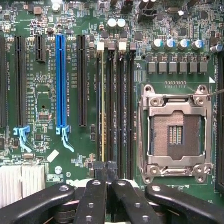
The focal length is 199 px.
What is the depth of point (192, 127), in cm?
20.2
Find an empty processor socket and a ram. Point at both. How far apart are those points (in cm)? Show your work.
Empty processor socket: at (175, 134), depth ≈ 20.3 cm
Ram: at (103, 113), depth ≈ 20.0 cm
Offset in the image plane ≈ 7.8 cm
Depth offset = 20.3 − 20.0 = 0.3 cm
Total distance = √(offset in the image plane² + depth offset²) = √(7.8² + 0.3²) = 7.8 cm
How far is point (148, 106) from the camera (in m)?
0.200
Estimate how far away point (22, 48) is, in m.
0.193
